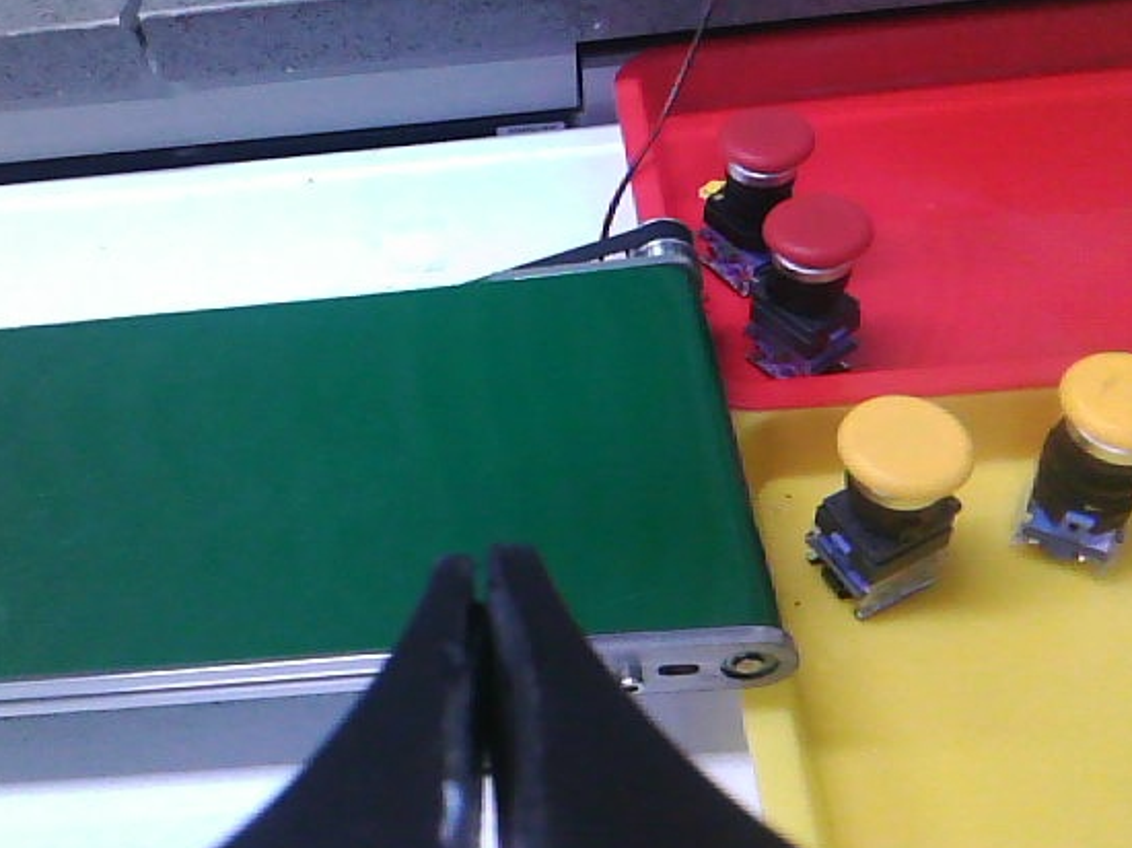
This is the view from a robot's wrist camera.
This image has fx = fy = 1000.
> How broad is the yellow button at <904, 449> (cm)?
~3.5 centimeters.
> Distance of the red plastic tray at <978, 126> from the lens (cm)?
~51.0 centimeters.
